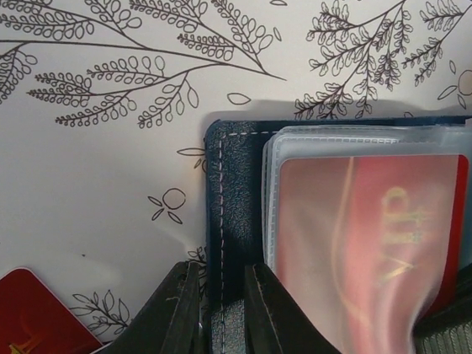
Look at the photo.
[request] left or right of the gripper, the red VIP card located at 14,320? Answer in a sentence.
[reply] That's left.
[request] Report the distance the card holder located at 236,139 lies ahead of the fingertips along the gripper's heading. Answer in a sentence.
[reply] I'd say 1.4 centimetres.
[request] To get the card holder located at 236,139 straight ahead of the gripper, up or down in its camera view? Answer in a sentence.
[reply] Head up to aim at the card holder located at 236,139.
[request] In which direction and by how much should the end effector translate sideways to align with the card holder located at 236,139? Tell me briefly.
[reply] 0.3 centimetres right, more or less.
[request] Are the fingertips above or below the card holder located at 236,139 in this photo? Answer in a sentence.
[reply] The fingertips appear below the card holder located at 236,139 in the photo.
